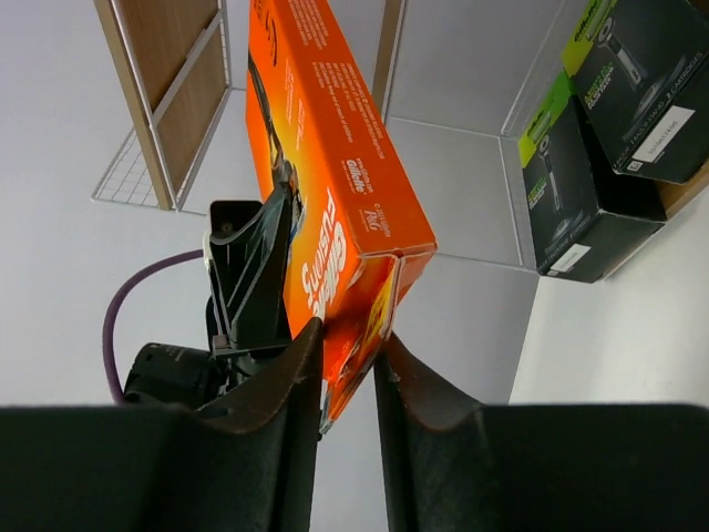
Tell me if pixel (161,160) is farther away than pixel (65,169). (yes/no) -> no
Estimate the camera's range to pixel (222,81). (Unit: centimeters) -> roughly 47.2 cm
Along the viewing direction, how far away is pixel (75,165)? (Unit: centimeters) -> roughly 55.5 cm
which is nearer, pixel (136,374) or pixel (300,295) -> pixel (300,295)
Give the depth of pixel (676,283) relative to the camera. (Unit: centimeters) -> roughly 32.7 cm
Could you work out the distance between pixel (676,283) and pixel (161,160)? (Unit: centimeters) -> roughly 41.0 cm
